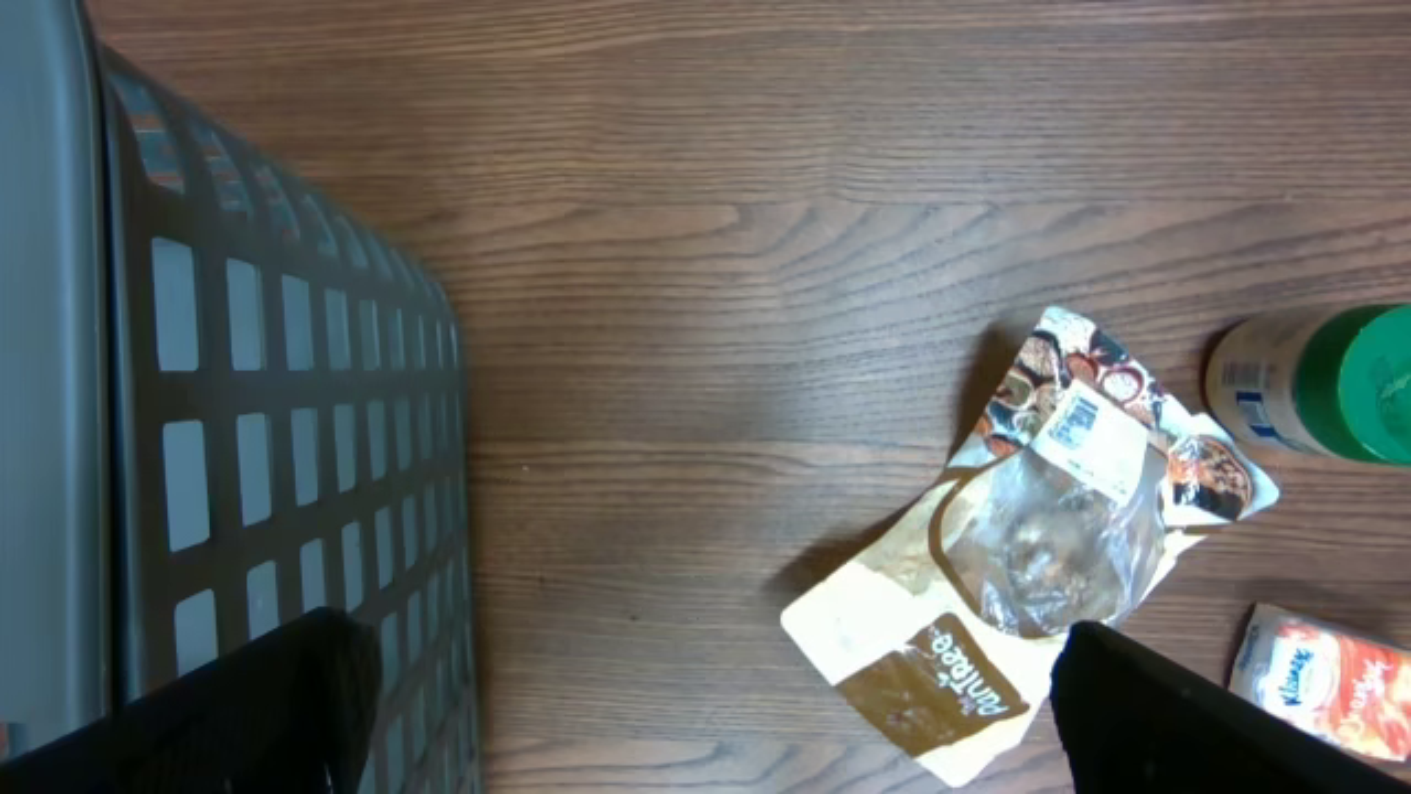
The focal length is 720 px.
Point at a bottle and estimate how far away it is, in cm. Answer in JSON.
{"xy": [1310, 365], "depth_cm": 29.2}
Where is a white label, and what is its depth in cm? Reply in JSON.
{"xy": [1090, 442], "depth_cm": 32.0}
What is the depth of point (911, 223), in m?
0.367
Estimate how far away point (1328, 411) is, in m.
0.285
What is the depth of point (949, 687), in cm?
33.0
